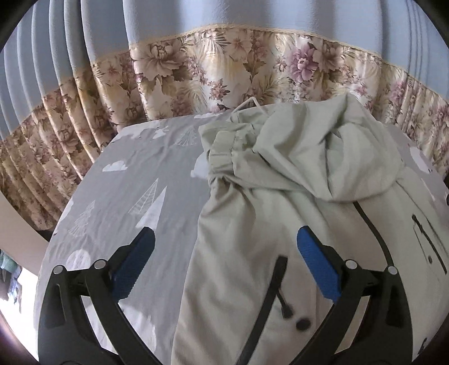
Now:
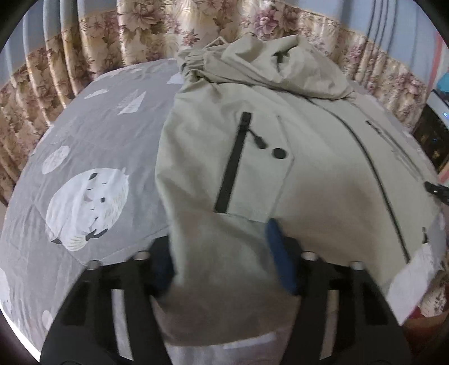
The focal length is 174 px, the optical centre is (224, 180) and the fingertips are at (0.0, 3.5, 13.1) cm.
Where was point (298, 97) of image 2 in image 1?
[341, 206]
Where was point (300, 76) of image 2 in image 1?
[354, 185]
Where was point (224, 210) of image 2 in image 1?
out of view
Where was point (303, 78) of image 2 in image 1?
[356, 185]
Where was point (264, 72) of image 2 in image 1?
[309, 182]
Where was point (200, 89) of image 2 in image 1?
[229, 207]
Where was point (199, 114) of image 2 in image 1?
[226, 272]
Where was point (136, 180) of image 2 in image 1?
[162, 334]
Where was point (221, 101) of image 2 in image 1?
[253, 232]
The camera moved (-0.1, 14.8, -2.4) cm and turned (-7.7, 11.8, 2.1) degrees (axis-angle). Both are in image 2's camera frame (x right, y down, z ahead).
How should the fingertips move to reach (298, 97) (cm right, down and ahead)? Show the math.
In image 1: (341, 206)
Lens distortion: too large to triangulate
Depth ≈ 24.8 cm
Right of the camera ≈ 12.3 cm
Down from the camera ≈ -13.9 cm
From the fingertips = (right, down, depth) − fingertips = (12.3, -13.9, 24.8) − (0.0, 3.5, 13.1) = (12.3, -17.4, 11.7) cm
Between the fingers? no
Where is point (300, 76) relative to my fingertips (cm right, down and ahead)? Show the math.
In image 1: (354, 185)
Lens distortion: too large to triangulate
Depth ≈ 23.4 cm
Right of the camera ≈ 12.8 cm
Down from the camera ≈ -17.5 cm
From the fingertips = (right, down, depth) − fingertips = (12.8, -17.5, 23.4) − (0.0, 3.5, 13.1) = (12.8, -21.0, 10.3) cm
Between the fingers? no
